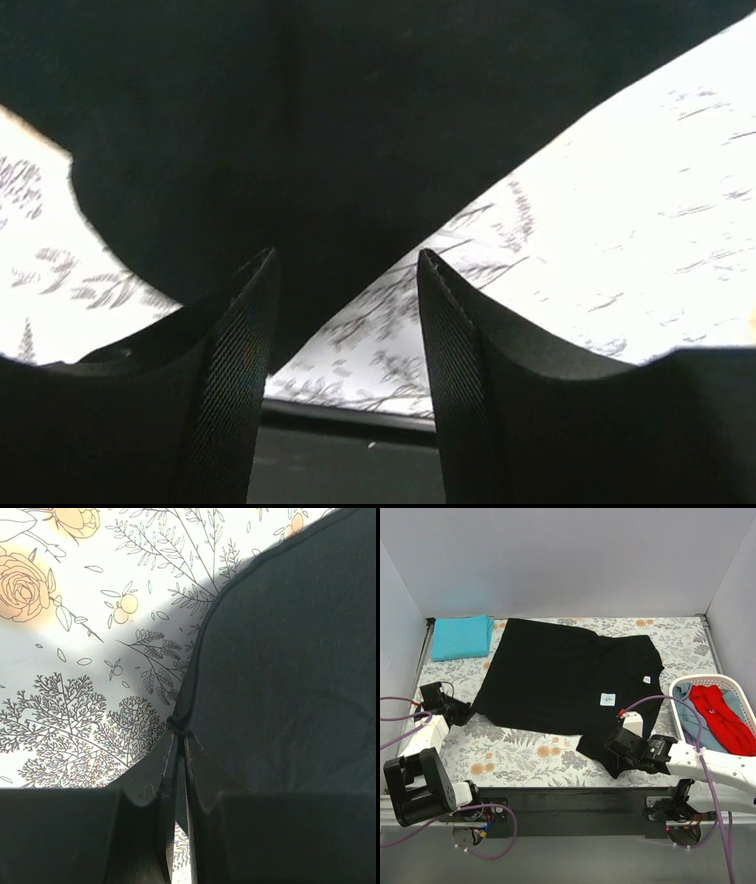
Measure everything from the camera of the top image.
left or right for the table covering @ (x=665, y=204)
Right

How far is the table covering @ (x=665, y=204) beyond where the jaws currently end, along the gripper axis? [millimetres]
22 millimetres

